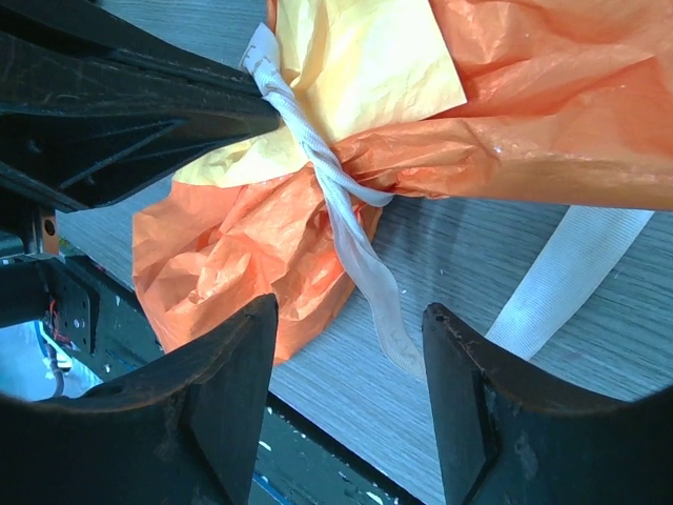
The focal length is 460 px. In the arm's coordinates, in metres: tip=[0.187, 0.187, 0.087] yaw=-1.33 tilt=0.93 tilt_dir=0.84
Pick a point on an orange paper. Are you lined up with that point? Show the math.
Orange paper: pixel (631, 110)
Spot straight below the gripper: (450, 270)
Offset right in the image ≈ 0.073 m
Offset up in the image ≈ 0.058 m
Image right, in the arm's axes = (cos(yaw), sin(yaw)) = (cos(-1.33), sin(-1.33)) = (0.238, -0.971)
Image up, in the arm's axes = (-sin(yaw), cos(yaw)) = (0.971, 0.238)
Move = offset right × image right + offset up × image up = 0.073 × (0.238, -0.971) + 0.058 × (0.971, 0.238) = (0.074, -0.057) m
Target = tip + move = (0.187, 0.187) + (0.074, -0.057) = (0.261, 0.130) m
Distance to move = √(0.074² + (-0.057)²) = 0.093 m
Lined up (within 0.02 m)? 0.093 ≥ 0.02, so no
